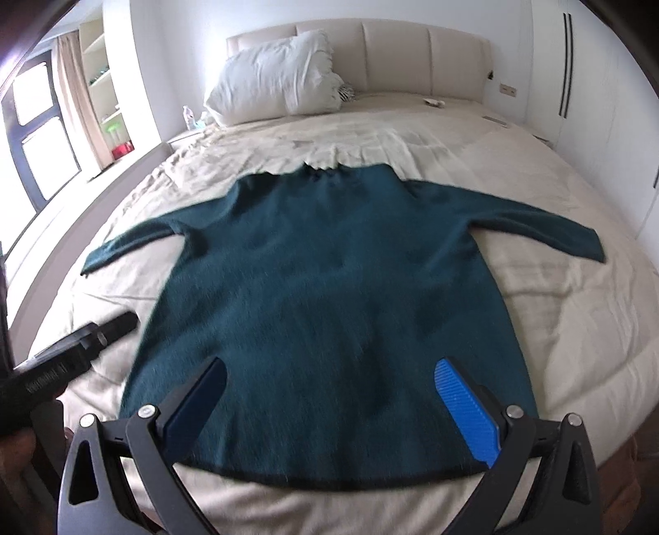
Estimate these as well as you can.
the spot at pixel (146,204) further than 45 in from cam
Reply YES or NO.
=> NO.
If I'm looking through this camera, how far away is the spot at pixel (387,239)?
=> 35.5 cm.
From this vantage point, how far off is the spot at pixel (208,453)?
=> 18.0 cm.
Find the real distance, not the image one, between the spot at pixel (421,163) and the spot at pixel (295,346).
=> 54.6 cm.
